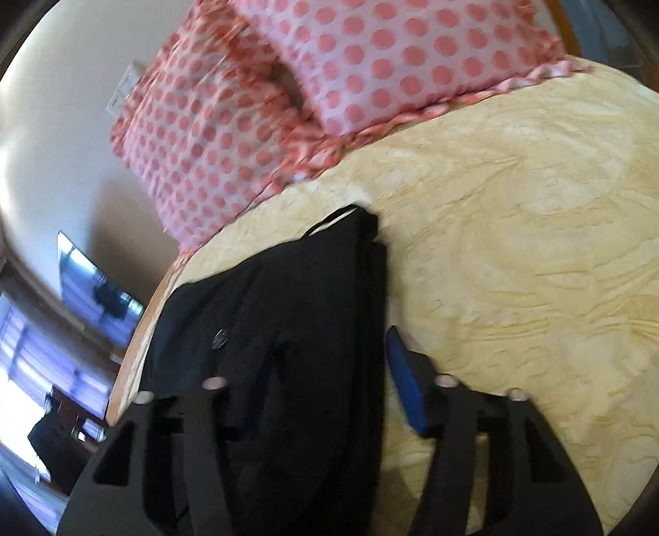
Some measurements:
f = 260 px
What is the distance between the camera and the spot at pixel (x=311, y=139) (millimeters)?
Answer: 376
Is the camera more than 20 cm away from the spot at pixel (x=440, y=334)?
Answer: no
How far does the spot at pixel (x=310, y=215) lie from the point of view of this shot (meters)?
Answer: 0.278
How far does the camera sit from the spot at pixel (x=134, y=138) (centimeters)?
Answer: 41.7
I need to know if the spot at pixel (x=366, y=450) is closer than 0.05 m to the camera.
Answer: no
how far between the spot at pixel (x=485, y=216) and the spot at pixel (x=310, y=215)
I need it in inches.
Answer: 7.4
